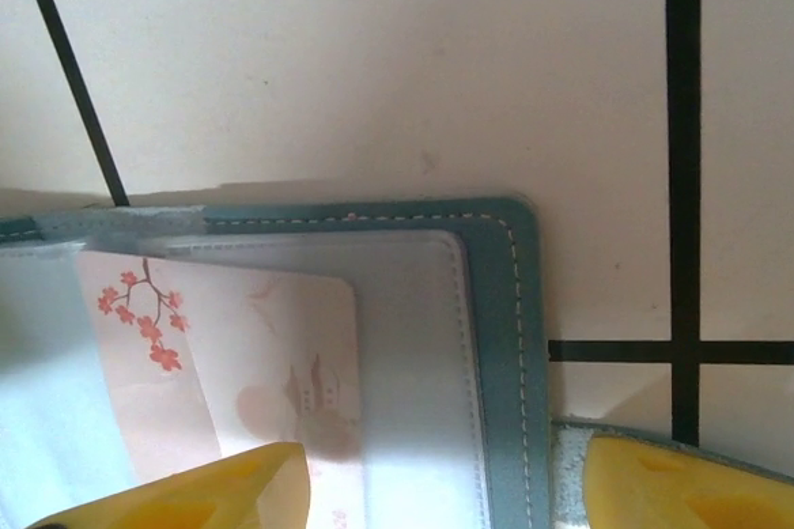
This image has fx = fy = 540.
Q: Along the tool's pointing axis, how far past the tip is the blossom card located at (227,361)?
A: ~16 mm.
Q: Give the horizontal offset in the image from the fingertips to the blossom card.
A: 42 mm left.
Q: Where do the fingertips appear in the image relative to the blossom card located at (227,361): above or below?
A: Below.
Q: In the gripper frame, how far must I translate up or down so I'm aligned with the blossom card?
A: 11 mm up.
